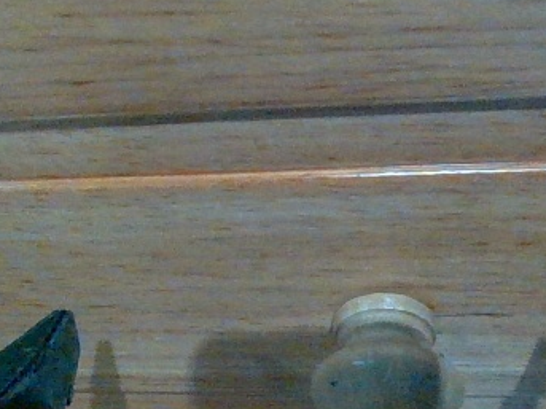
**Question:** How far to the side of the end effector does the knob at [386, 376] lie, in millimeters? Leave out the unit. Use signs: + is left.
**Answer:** -10

